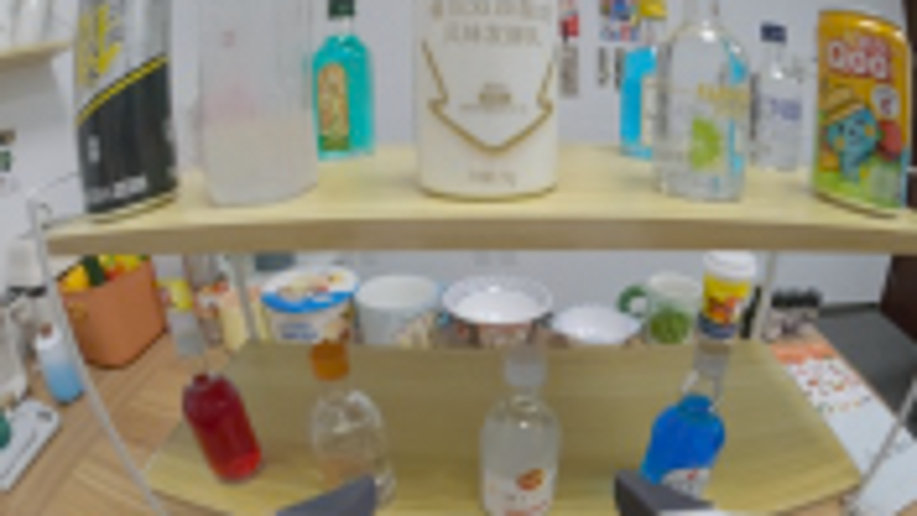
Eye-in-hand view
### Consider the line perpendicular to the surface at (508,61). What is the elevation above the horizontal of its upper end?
1°

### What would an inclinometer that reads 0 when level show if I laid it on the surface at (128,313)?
83°

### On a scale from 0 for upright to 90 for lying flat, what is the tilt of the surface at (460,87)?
1°

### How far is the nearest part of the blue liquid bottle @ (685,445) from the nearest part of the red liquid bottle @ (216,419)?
8.4 inches

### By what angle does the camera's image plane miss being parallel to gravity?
21°

